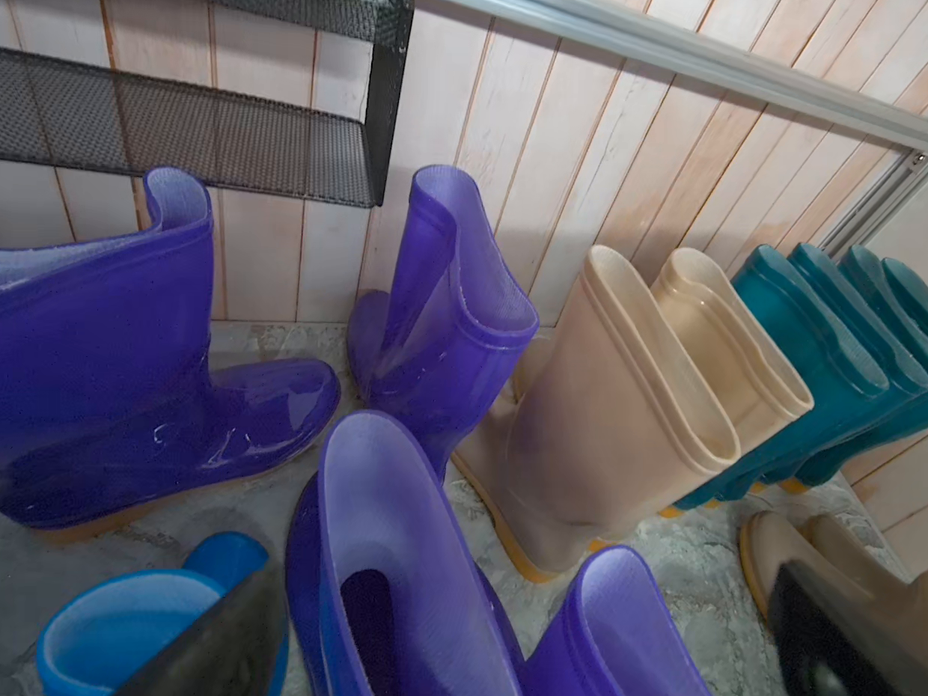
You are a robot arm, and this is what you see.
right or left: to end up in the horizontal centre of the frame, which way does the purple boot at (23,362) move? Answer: right
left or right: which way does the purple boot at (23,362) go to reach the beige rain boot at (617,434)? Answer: right
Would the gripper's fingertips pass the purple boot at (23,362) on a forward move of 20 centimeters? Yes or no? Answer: Yes.
